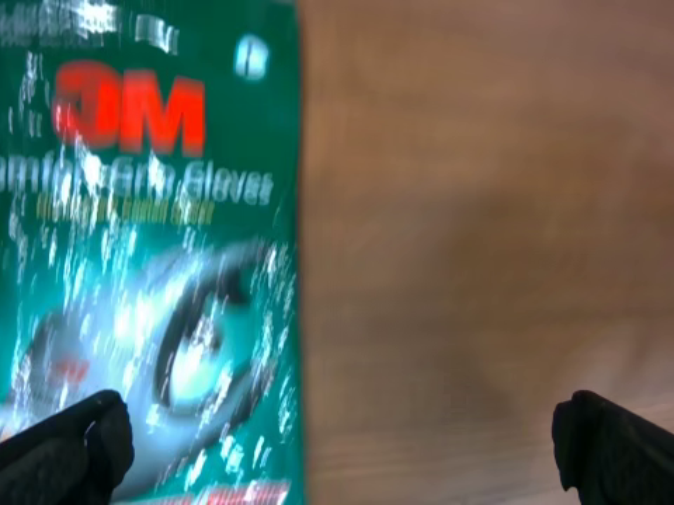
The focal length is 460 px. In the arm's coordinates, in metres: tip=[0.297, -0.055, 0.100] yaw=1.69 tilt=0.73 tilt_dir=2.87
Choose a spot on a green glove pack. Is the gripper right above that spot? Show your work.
Green glove pack: pixel (121, 103)
Spot straight below the gripper: (267, 382)
Gap right in the picture ≈ -0.066 m
Gap up in the picture ≈ 0.111 m
Picture right, in the arm's axes = (cos(yaw), sin(yaw)) = (cos(1.69), sin(1.69)) = (-0.119, 0.993)
Picture up, in the arm's axes = (-sin(yaw), cos(yaw)) = (-0.993, -0.119)
Move = gap right × picture right + gap up × picture up = -0.066 × (-0.119, 0.993) + 0.111 × (-0.993, -0.119) = (-0.102, -0.079) m
Target = tip + move = (0.297, -0.055) + (-0.102, -0.079) = (0.195, -0.134) m
Distance to move = √((-0.102)² + (-0.079)²) = 0.129 m
Lined up (within 0.02 m)? 0.129 ≥ 0.02, so no
